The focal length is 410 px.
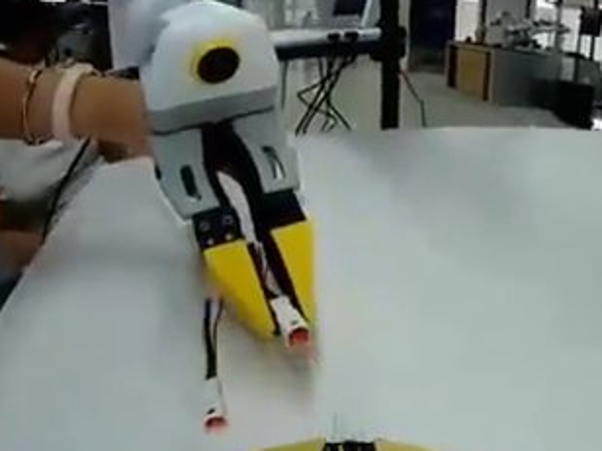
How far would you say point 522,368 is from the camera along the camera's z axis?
192mm

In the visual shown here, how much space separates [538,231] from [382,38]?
0.38 metres

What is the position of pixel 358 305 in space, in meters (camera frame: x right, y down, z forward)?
(0.036, 0.050, 0.253)

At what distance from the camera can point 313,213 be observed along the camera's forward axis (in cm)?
37.0

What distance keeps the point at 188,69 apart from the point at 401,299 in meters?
0.19

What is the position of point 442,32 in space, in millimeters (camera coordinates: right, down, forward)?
(1998, -2891, 5303)

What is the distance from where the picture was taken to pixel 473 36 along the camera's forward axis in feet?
17.75

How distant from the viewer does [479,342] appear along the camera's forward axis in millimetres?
213

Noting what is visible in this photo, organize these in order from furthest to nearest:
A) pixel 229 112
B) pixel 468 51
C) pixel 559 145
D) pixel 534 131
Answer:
pixel 468 51 > pixel 534 131 > pixel 559 145 > pixel 229 112

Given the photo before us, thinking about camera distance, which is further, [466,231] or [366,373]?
[466,231]

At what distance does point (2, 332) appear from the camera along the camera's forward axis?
0.24 metres

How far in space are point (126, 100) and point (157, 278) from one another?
0.14 m

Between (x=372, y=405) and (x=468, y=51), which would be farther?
(x=468, y=51)

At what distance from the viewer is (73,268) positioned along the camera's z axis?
0.32 metres

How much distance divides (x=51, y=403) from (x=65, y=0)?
20.634 feet

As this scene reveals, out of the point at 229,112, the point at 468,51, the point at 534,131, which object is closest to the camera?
the point at 229,112

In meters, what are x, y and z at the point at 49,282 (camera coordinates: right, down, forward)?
(-0.214, 0.043, 0.299)

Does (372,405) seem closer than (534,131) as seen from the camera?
Yes

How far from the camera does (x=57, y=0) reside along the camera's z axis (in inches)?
172.82

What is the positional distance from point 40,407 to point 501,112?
480.0cm

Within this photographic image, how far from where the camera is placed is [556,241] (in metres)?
0.30

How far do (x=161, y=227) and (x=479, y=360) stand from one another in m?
0.29

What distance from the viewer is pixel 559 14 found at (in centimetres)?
473.8
